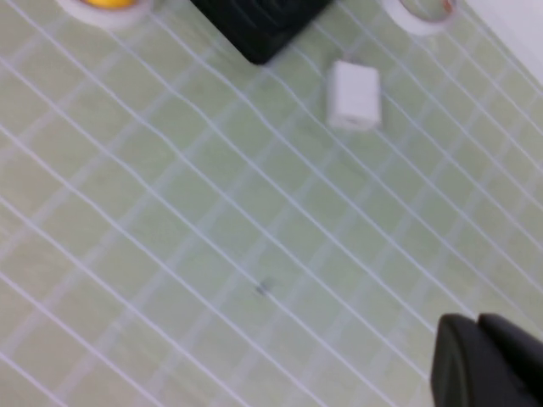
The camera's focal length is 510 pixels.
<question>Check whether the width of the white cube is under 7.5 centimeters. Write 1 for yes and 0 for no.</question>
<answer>1</answer>
